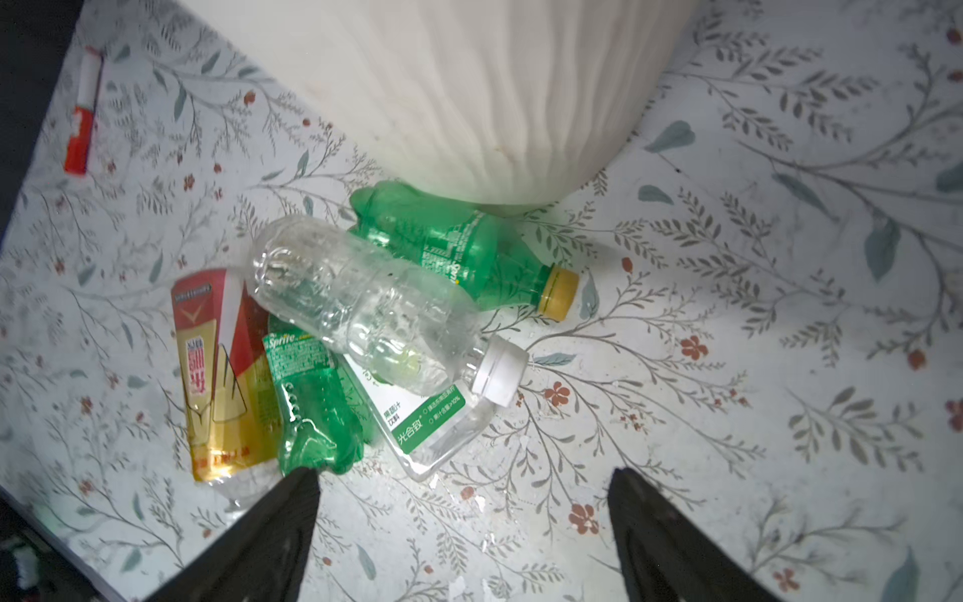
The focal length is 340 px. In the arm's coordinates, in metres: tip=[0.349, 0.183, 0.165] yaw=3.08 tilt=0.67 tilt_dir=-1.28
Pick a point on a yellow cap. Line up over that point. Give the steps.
Yellow cap: pixel (559, 293)
Spot straight below the gripper: (517, 404)
Gap right in the image ≈ 0.031 m
Gap up in the image ≈ 0.067 m
Image right, in the arm's axes = (cos(yaw), sin(yaw)) = (cos(3.08), sin(3.08)) = (-0.998, 0.062)
Image up, in the arm's axes = (-sin(yaw), cos(yaw)) = (-0.062, -0.998)
Move = gap right × image right + gap up × image up = 0.031 × (-0.998, 0.062) + 0.067 × (-0.062, -0.998) = (-0.035, -0.065) m
Target = tip + move = (0.349, 0.183) + (-0.035, -0.065) = (0.314, 0.118) m
Length of the move = √((-0.035)² + (-0.065)²) = 0.074 m
Lined up already (within 0.02 m)? 0.074 ≥ 0.02, so no
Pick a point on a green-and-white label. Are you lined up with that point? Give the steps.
Green-and-white label: pixel (433, 422)
Spot straight below the gripper: (517, 404)
Gap right in the image ≈ -0.049 m
Gap up in the image ≈ -0.005 m
Image right, in the arm's axes = (cos(yaw), sin(yaw)) = (cos(3.08), sin(3.08)) = (-0.998, 0.062)
Image up, in the arm's axes = (-sin(yaw), cos(yaw)) = (-0.062, -0.998)
Move = gap right × image right + gap up × image up = -0.049 × (-0.998, 0.062) + (-0.005) × (-0.062, -0.998) = (0.049, 0.002) m
Target = tip + move = (0.349, 0.183) + (0.049, 0.002) = (0.398, 0.185) m
Length of the move = √(0.049² + 0.002²) = 0.049 m
Lined up (within 0.02 m)? 0.049 ≥ 0.02, so no
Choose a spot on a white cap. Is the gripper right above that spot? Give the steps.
White cap: pixel (501, 370)
Spot straight below the gripper: (517, 404)
Gap right in the image ≈ 0.001 m
Gap up in the image ≈ 0.027 m
Image right, in the arm's axes = (cos(yaw), sin(yaw)) = (cos(3.08), sin(3.08)) = (-0.998, 0.062)
Image up, in the arm's axes = (-sin(yaw), cos(yaw)) = (-0.062, -0.998)
Move = gap right × image right + gap up × image up = 0.001 × (-0.998, 0.062) + 0.027 × (-0.062, -0.998) = (-0.003, -0.027) m
Target = tip + move = (0.349, 0.183) + (-0.003, -0.027) = (0.346, 0.156) m
Length of the move = √((-0.003)² + (-0.027)²) = 0.027 m
Lined up (within 0.02 m)? 0.027 ≥ 0.02, so no
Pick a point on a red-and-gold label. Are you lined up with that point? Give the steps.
Red-and-gold label: pixel (213, 365)
Spot straight below the gripper: (517, 404)
Gap right in the image ≈ -0.205 m
Gap up in the image ≈ 0.026 m
Image right, in the arm's axes = (cos(yaw), sin(yaw)) = (cos(3.08), sin(3.08)) = (-0.998, 0.062)
Image up, in the arm's axes = (-sin(yaw), cos(yaw)) = (-0.062, -0.998)
Move = gap right × image right + gap up × image up = -0.205 × (-0.998, 0.062) + 0.026 × (-0.062, -0.998) = (0.203, -0.039) m
Target = tip + move = (0.349, 0.183) + (0.203, -0.039) = (0.552, 0.144) m
Length of the move = √(0.203² + (-0.039)²) = 0.207 m
Lined up (within 0.02 m)? 0.207 ≥ 0.02, so no
